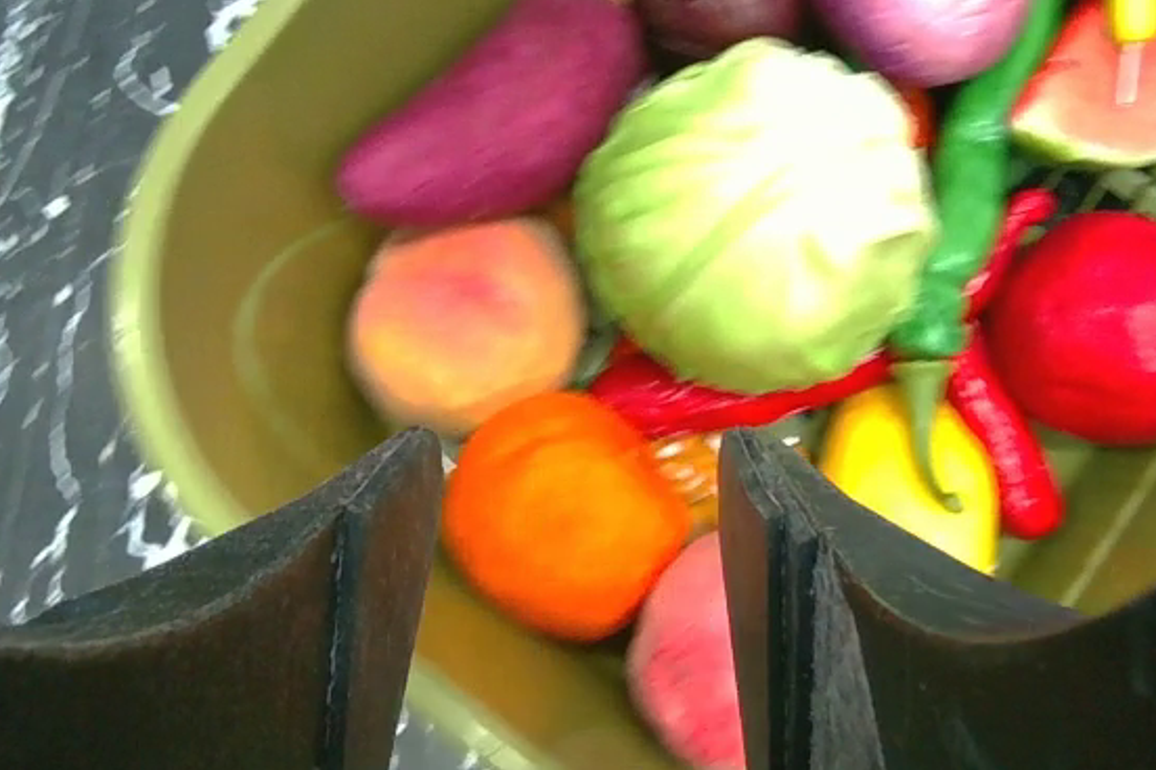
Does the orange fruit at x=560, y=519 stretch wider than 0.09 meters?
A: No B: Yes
A
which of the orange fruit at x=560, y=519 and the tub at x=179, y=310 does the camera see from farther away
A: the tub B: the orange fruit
B
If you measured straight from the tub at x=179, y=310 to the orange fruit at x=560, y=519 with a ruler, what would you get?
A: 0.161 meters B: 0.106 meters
B
